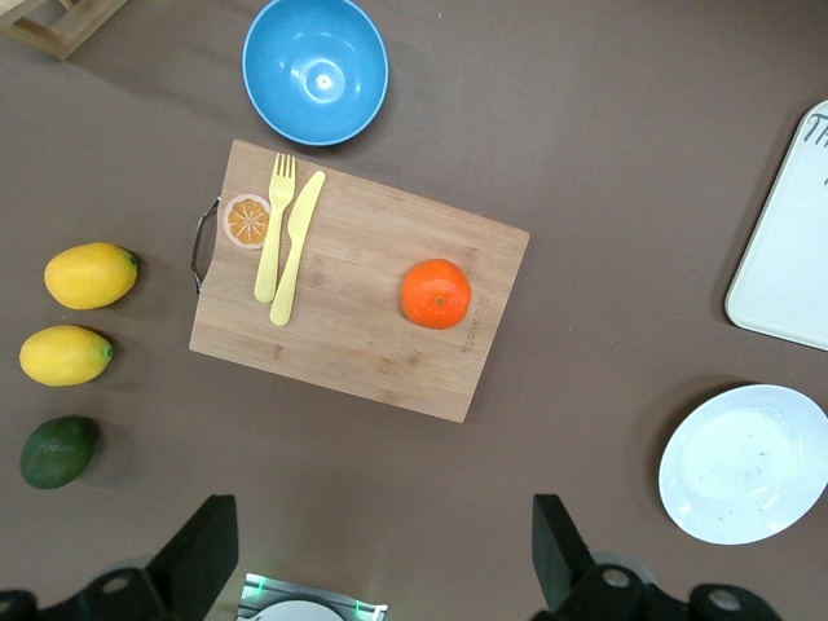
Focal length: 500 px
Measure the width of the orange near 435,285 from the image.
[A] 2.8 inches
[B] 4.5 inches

[A] 2.8 inches

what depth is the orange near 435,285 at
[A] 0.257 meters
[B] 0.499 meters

[B] 0.499 meters

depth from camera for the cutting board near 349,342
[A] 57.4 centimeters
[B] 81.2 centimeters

[A] 57.4 centimeters

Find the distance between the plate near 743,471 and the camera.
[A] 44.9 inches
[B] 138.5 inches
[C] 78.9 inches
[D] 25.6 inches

[D] 25.6 inches

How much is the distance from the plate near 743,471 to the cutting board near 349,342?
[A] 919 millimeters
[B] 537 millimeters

[B] 537 millimeters

